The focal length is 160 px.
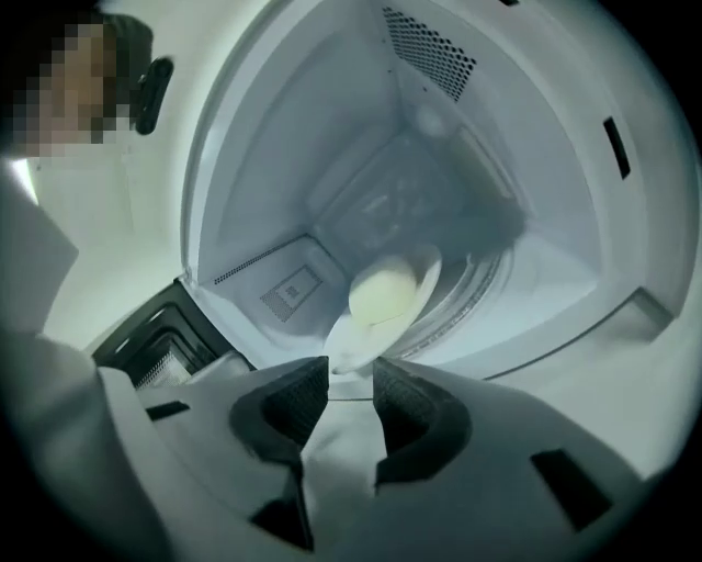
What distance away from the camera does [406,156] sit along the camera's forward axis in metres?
0.235

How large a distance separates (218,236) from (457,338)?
0.211 meters

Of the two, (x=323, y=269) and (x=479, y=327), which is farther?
(x=323, y=269)

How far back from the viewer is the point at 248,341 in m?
0.180

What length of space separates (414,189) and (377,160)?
81 mm

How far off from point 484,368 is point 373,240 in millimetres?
296

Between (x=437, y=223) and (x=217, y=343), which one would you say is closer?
(x=217, y=343)

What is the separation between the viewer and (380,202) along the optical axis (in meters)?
0.295

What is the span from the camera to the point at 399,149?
23.1 centimetres

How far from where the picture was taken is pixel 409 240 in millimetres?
310

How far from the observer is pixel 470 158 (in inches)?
4.08

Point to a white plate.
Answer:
(430, 273)

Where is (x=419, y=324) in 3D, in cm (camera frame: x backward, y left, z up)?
(-11.7, -5.2, -3.4)

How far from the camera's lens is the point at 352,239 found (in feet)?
1.158

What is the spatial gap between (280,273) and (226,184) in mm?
200

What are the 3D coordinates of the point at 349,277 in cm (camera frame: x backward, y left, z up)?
(-37.6, 0.3, 0.4)

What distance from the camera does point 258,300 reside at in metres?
0.229

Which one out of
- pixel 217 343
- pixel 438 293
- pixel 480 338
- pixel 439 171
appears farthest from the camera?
pixel 439 171
